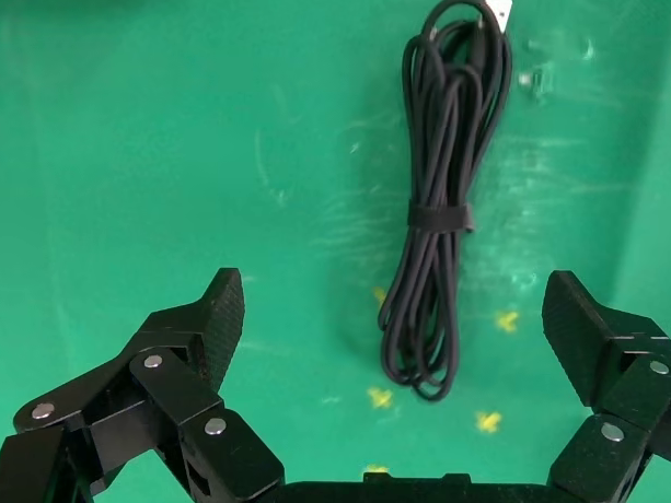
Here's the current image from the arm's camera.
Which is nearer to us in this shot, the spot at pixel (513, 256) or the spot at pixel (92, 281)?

the spot at pixel (513, 256)

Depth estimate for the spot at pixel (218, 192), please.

0.283 m

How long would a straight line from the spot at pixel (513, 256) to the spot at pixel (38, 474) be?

0.225 m

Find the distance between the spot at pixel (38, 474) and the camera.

0.081 m

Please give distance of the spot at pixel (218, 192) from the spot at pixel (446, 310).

0.146 m

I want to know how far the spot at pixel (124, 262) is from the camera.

0.311 m

